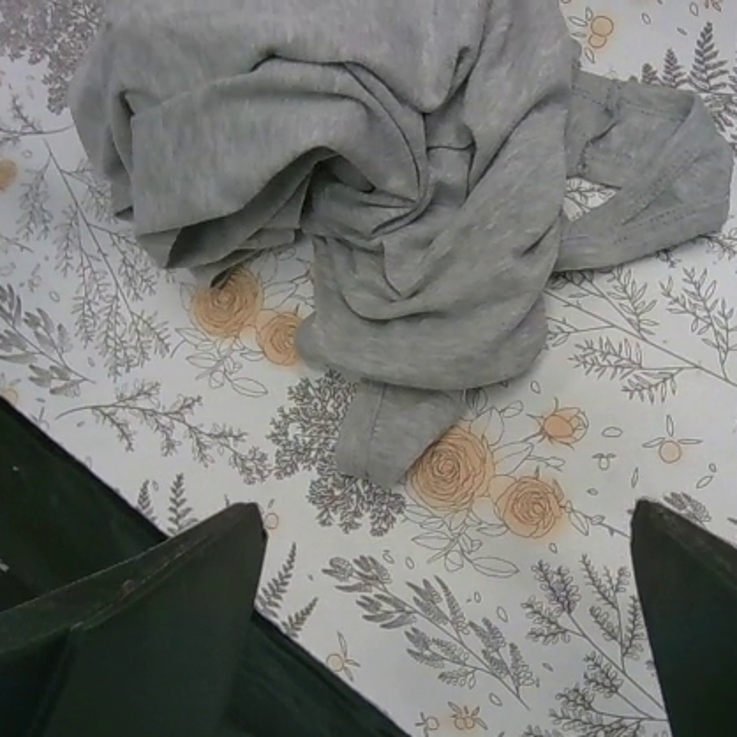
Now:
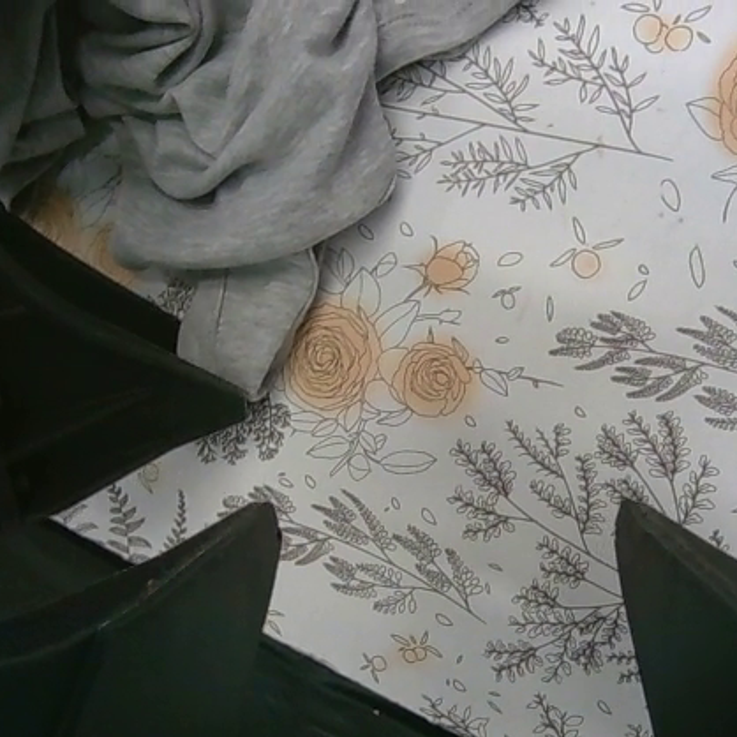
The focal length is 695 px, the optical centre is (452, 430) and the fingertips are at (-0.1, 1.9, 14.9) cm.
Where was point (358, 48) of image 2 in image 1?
[545, 260]
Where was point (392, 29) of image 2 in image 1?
[567, 245]
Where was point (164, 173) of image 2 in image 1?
[354, 293]
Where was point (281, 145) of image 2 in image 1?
[466, 309]
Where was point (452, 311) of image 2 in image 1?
[558, 459]
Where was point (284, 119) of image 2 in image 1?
[477, 294]
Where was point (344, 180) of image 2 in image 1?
[508, 347]
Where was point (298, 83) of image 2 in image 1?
[498, 276]
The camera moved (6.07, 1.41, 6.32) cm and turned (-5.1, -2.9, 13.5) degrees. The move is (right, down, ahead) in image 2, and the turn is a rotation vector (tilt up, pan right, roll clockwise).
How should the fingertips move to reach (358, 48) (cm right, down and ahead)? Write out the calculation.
Same point in image 1: (545, 260)
Lens distortion: small
With the camera's turn undone = (545, 260) rotated by (5.1, 2.9, -13.5) degrees = (533, 170)
Disparity in x = 533 - 358 = 175 px
Pixels from centre = 533 - 452 = 81 px
Depth = (focal length · move right - pixels from centre · move ahead) / disparity = (695 · 6.07 - 81 · 6.32) / 175 = (4218.65 - 511.92) / 175 = 3706.73 / 175 = 21.2 cm
Right of the camera ≈ -2.9 cm
Down from the camera ≈ -11.8 cm
From the fingertips = (right, down, depth) - fingertips = (-2.9, -11.8, 21.2) - (-0.1, 1.9, 14.9) = (-2.8, -13.7, 6.3) cm
If I closed now, would that point be between the fingertips? no
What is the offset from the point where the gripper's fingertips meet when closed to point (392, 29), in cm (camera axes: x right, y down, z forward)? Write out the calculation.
Same point in image 1: (567, 245)
Lens distortion: small
With the camera's turn undone = (567, 245) rotated by (5.1, 2.9, -13.5) degrees = (551, 149)
Disparity in x = 551 - 392 = 159 px
Pixels from centre = 551 - 452 = 99 px
Depth = (focal length · move right - pixels from centre · move ahead) / disparity = (695 · 6.07 - 99 · 6.32) / 159 = (4218.65 - 625.68) / 159 = 3592.97 / 159 = 22.6 cm
Right of the camera ≈ -2.0 cm
Down from the camera ≈ -13.2 cm
From the fingertips = (right, down, depth) - fingertips = (-2.0, -13.2, 22.6) - (-0.1, 1.9, 14.9) = (-1.9, -15.1, 7.7) cm
If I closed now, would that point be between the fingertips? no
